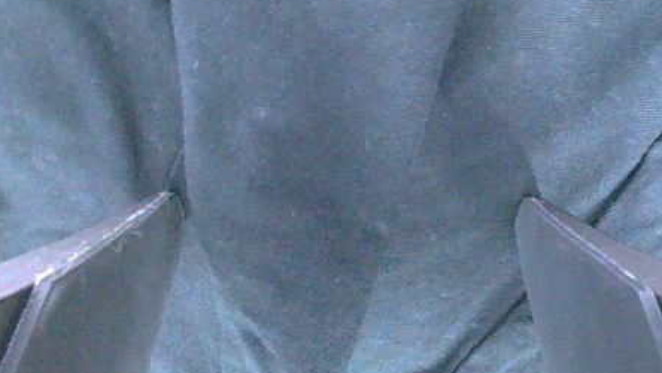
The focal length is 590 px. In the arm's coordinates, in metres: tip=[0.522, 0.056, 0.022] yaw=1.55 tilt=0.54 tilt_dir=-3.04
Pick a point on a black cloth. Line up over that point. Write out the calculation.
Black cloth: pixel (361, 18)
Spot straight below the gripper: (344, 214)
Offset right in the image ≈ 0.005 m
Offset up in the image ≈ 0.051 m
Image right, in the arm's axes = (cos(yaw), sin(yaw)) = (cos(1.55), sin(1.55)) = (0.021, 1.000)
Image up, in the arm's axes = (-sin(yaw), cos(yaw)) = (-1.000, 0.021)
Move = offset right × image right + offset up × image up = 0.005 × (0.021, 1.000) + 0.051 × (-1.000, 0.021) = (-0.051, 0.006) m
Target = tip + move = (0.522, 0.056) + (-0.051, 0.006) = (0.471, 0.062) m
Distance to move = √((-0.051)² + 0.006²) = 0.051 m
Lined up already (within 0.02 m)? 0.051 ≥ 0.02, so no
